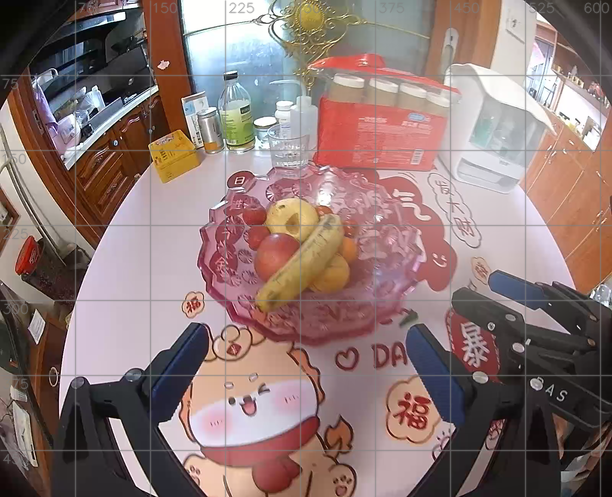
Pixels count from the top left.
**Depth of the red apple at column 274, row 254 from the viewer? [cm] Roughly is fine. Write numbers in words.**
twenty-six centimetres

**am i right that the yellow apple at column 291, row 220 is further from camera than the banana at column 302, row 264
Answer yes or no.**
yes

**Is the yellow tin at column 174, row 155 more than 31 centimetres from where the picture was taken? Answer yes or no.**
yes

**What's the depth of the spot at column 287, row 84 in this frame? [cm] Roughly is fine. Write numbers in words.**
forty-two centimetres

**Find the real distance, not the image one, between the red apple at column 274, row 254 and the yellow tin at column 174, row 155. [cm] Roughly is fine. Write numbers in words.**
thirty-nine centimetres

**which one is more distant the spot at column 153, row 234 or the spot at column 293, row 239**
the spot at column 153, row 234

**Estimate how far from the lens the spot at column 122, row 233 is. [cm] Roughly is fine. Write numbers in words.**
thirty-seven centimetres

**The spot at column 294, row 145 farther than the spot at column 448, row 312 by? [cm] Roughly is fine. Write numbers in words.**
ten centimetres

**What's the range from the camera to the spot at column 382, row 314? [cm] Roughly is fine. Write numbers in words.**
twenty-two centimetres

